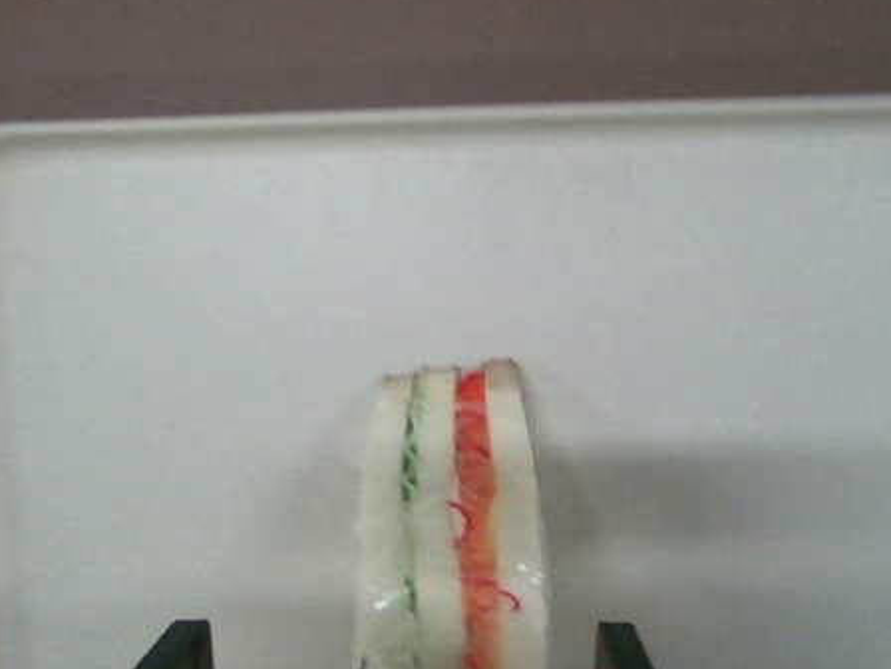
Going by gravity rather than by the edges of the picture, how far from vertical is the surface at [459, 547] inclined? roughly 60 degrees
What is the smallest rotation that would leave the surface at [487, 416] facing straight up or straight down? roughly 48 degrees
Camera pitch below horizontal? roughly 87 degrees
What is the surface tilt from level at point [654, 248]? roughly 0 degrees
